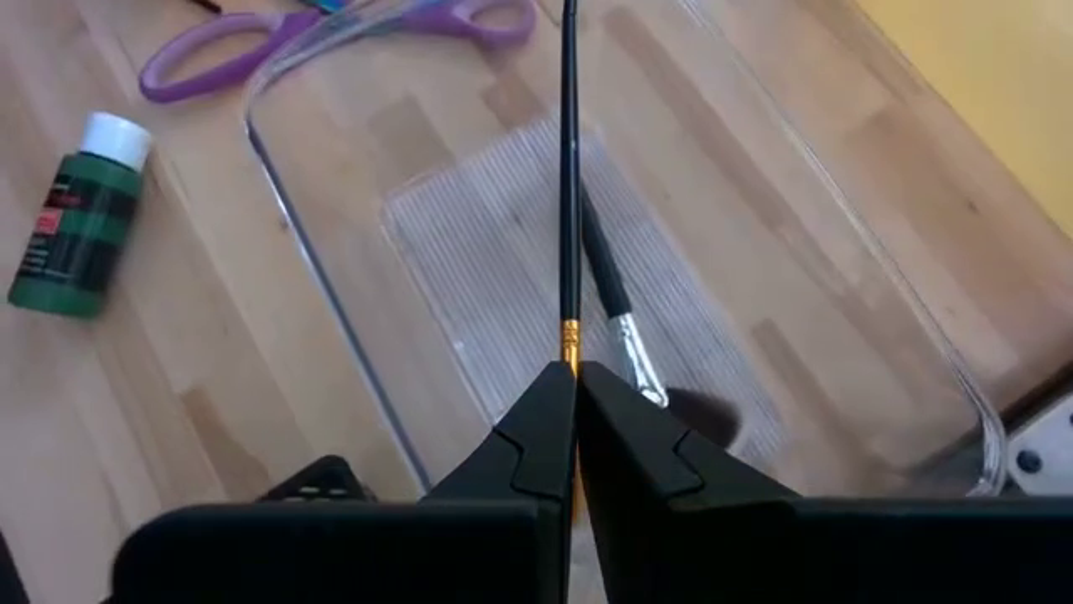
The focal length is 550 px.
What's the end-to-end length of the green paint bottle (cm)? About 9.8 centimetres.
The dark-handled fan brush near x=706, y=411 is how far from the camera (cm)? About 25.6 centimetres.
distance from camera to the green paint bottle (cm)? About 25.6 centimetres.
